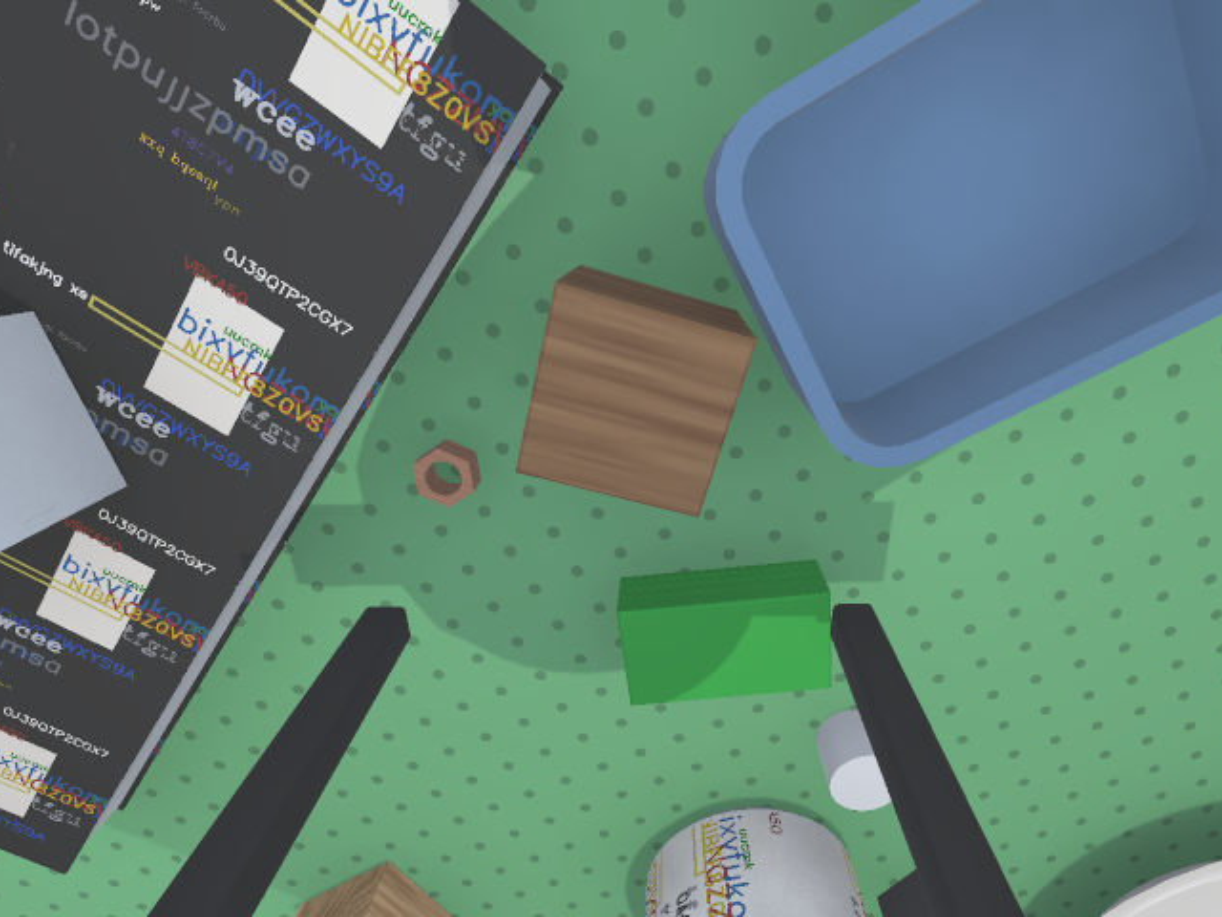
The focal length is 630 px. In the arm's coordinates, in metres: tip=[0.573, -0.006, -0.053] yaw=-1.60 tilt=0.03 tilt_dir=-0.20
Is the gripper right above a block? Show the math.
Block: pixel (726, 633)
Where the gripper would land: (627, 561)
Gap right in the picture ≈ 0.024 m
Gap up in the picture ≈ -0.010 m
Picture right, in the arm's axes = (cos(yaw), sin(yaw)) = (cos(-1.60), sin(-1.60)) = (-0.029, -1.000)
Picture up, in the arm's axes = (-sin(yaw), cos(yaw)) = (1.000, -0.029)
Move = gap right * picture right + gap up * picture up = 0.024 * (-0.029, -1.000) + (-0.010) * (1.000, -0.029) = (-0.011, -0.024) m
Goal = tip + move = (0.573, -0.006) + (-0.011, -0.024) = (0.562, -0.030) m
Length of the move = sqrt((-0.011)^2 + (-0.024)^2) = 0.026 m
Lined up (within 0.02 m)? 0.026 >= 0.02, so no
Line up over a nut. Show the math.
Nut: pixel (438, 484)
Where the gripper would land: (627, 561)
Gap right in the picture ≈ -0.045 m
Gap up in the picture ≈ 0.024 m
Picture right, in the arm's axes = (cos(yaw), sin(yaw)) = (cos(-1.60), sin(-1.60)) = (-0.029, -1.000)
Picture up, in the arm's axes = (-sin(yaw), cos(yaw)) = (1.000, -0.029)
Move = gap right * picture right + gap up * picture up = -0.045 * (-0.029, -1.000) + 0.024 * (1.000, -0.029) = (0.025, 0.044) m
Goal = tip + move = (0.573, -0.006) + (0.025, 0.044) = (0.598, 0.038) m
Length of the move = sqrt(0.025^2 + 0.044^2) = 0.051 m
Lined up to begin with (within 0.02 m)? 0.051 >= 0.02, so no
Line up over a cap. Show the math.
Cap: pixel (850, 763)
Where the gripper would land: (627, 561)
Gap right in the picture ≈ 0.059 m
Gap up in the picture ≈ -0.051 m
Picture right, in the arm's axes = (cos(yaw), sin(yaw)) = (cos(-1.60), sin(-1.60)) = (-0.029, -1.000)
Picture up, in the arm's axes = (-sin(yaw), cos(yaw)) = (1.000, -0.029)
Move = gap right * picture right + gap up * picture up = 0.059 * (-0.029, -1.000) + (-0.051) * (1.000, -0.029) = (-0.053, -0.058) m
Goal = tip + move = (0.573, -0.006) + (-0.053, -0.058) = (0.520, -0.064) m
Length of the move = sqrt((-0.053)^2 + (-0.058)^2) = 0.079 m
Lined up to begin with (within 0.02 m)? 0.079 >= 0.02, so no
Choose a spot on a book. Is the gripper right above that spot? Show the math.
Book: pixel (178, 323)
Where the gripper would land: (627, 561)
Gap right in the picture ≈ -0.082 m
Gap up in the picture ≈ 0.065 m
Picture right, in the arm's axes = (cos(yaw), sin(yaw)) = (cos(-1.60), sin(-1.60)) = (-0.029, -1.000)
Picture up, in the arm's axes = (-sin(yaw), cos(yaw)) = (1.000, -0.029)
Move = gap right * picture right + gap up * picture up = -0.082 * (-0.029, -1.000) + 0.065 * (1.000, -0.029) = (0.067, 0.080) m
Goal = tip + move = (0.573, -0.006) + (0.067, 0.080) = (0.640, 0.074) m
Length of the move = sqrt(0.067^2 + 0.080^2) = 0.104 m
Lined up (within 0.02 m)? 0.104 >= 0.02, so no
